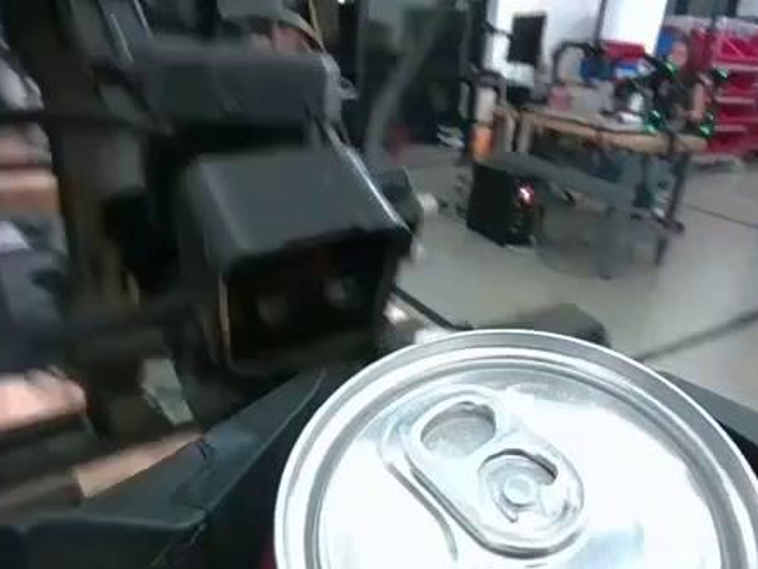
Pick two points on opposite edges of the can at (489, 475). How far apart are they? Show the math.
True size ≈ 6.0 cm
Edges: (283, 475), (753, 475)
Size in pixels = 753 - 283 = 470 px
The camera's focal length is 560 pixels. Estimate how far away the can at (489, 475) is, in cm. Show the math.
Depth = focal length · true size / size in pixels = 560 · 6.0 / 470 = 7.1 cm
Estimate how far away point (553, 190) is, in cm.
355.7
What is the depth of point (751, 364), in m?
2.52
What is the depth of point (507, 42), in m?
3.98
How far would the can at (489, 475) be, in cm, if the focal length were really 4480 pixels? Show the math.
Depth = focal length · true size / size in pixels = 4480 · 6.0 / 470 = 57.2 cm
